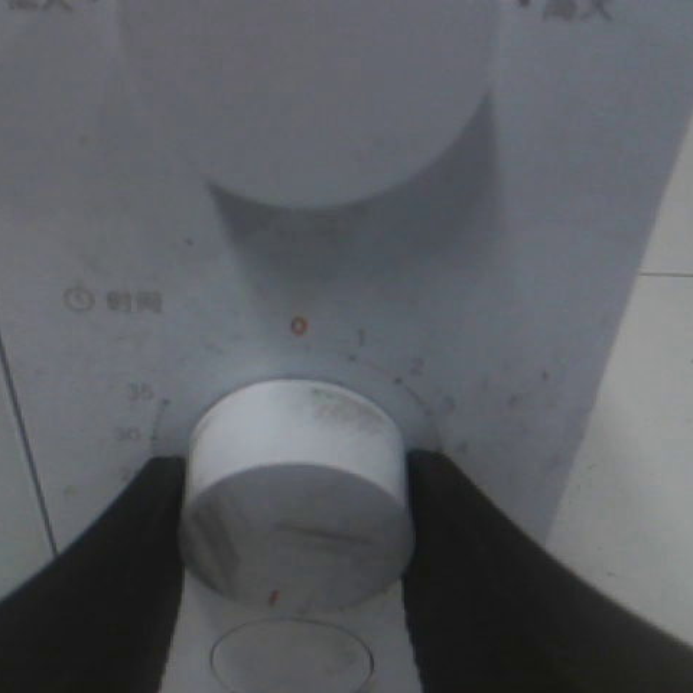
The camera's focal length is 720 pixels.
The white timer knob @ (301,491) has a width of 33 millimetres.
The camera sees the round button @ (292,657) at a depth of 155 millimetres.
